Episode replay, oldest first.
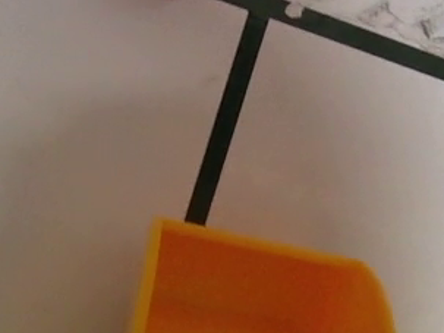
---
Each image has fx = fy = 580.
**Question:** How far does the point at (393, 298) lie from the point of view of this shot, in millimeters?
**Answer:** approx. 109 mm

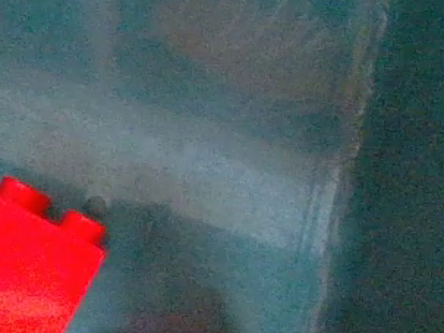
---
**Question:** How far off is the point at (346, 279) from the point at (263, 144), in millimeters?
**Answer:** approx. 45 mm

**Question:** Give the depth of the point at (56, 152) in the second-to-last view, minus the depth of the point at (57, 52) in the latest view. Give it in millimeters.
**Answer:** -61 mm

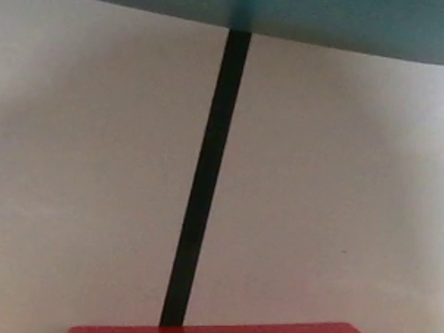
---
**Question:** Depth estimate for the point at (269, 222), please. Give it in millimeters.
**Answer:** approx. 97 mm

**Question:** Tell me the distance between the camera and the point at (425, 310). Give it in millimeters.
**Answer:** approx. 99 mm

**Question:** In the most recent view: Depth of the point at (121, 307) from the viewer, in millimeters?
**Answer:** approx. 95 mm

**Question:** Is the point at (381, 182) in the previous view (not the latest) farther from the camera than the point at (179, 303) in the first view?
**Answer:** yes

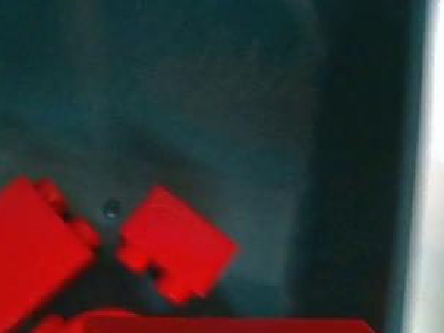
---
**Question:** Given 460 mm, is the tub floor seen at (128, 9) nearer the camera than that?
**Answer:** yes

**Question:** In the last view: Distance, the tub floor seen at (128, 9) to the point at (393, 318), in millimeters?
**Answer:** approx. 148 mm

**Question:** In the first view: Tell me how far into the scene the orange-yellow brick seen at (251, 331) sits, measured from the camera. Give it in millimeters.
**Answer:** approx. 98 mm

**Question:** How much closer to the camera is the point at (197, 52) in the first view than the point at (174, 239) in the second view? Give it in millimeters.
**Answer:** 58 mm

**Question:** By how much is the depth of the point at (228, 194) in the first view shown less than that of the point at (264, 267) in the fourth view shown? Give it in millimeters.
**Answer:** 106 mm

